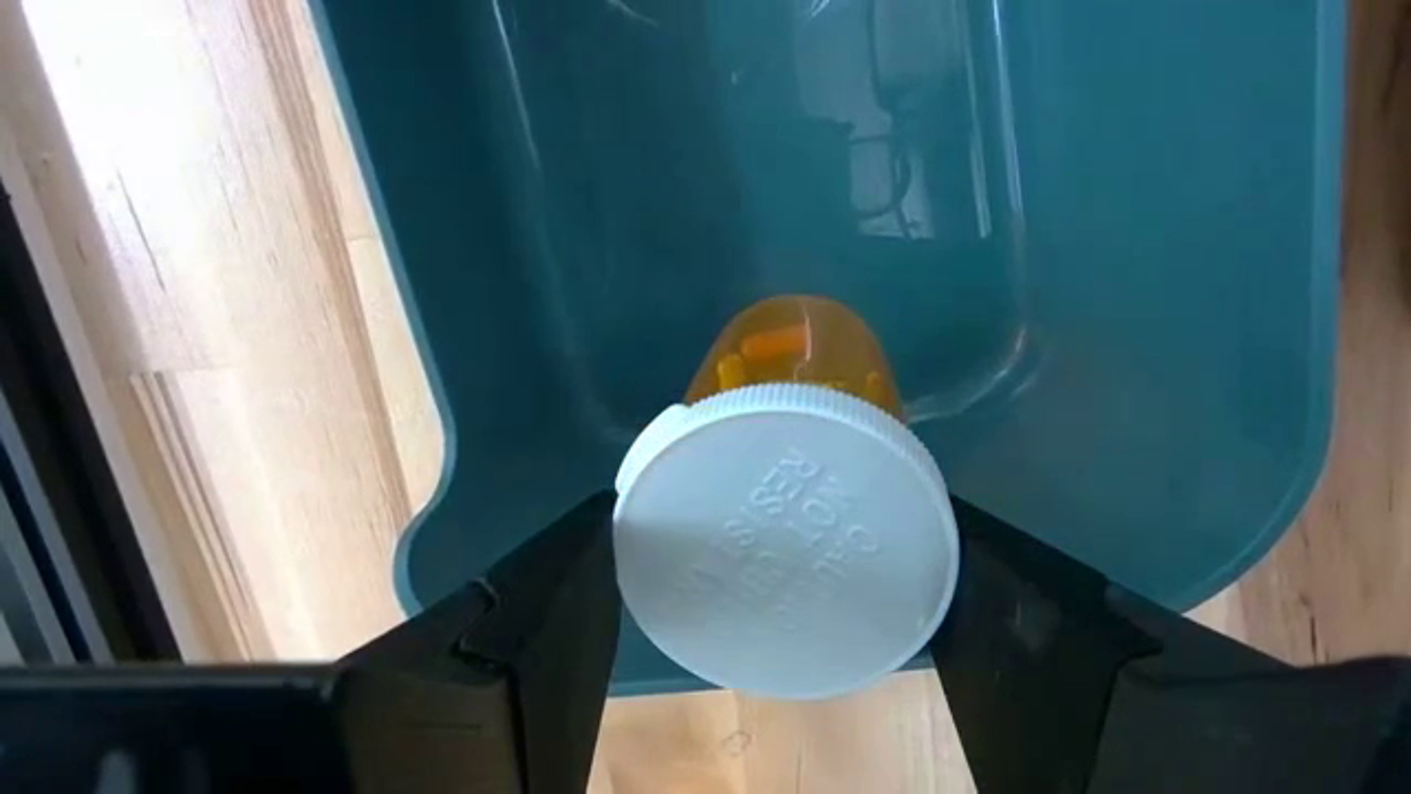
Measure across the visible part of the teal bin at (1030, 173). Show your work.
True size ≈ 14.9 cm
Edges: (411, 305), (1334, 305)
Size in pixels = 1334 − 411 = 923 px
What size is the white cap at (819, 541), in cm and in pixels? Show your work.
True size ≈ 4.2 cm
Edges: (616, 541), (957, 541)
Size in pixels = 957 − 616 = 341 px
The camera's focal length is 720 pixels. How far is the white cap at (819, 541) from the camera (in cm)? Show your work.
Depth = focal length × true size / size in pixels = 720 × 4.2 / 341 = 8.9 cm
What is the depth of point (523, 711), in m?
0.07
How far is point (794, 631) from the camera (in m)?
0.09
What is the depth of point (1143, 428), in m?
0.13
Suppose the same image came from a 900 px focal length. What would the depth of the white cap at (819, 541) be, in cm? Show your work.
Depth = focal length × true size / size in pixels = 900 × 4.2 / 341 = 11.1 cm
